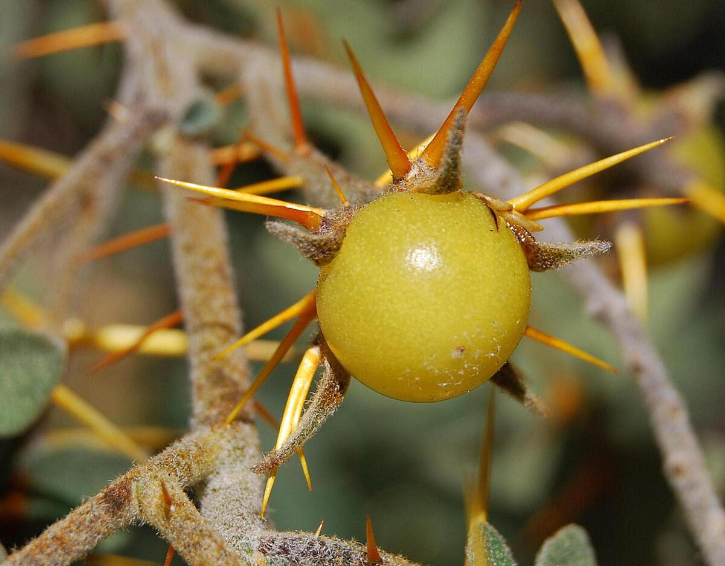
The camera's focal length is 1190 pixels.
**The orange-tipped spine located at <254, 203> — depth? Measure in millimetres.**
Around 95 millimetres

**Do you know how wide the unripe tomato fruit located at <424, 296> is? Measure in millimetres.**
Around 16 millimetres

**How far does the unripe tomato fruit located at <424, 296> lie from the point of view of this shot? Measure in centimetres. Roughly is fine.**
Around 9 centimetres

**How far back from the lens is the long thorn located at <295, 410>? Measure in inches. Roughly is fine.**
Around 4 inches

